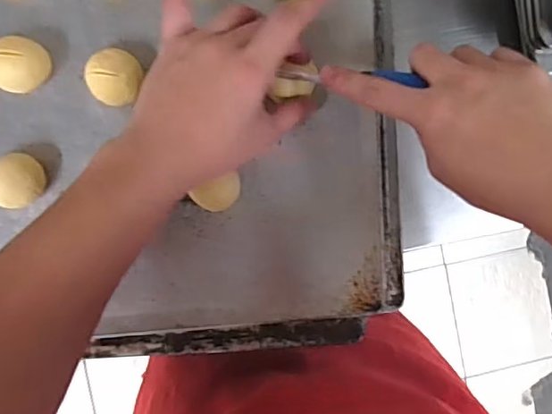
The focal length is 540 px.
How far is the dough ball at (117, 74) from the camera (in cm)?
41.1
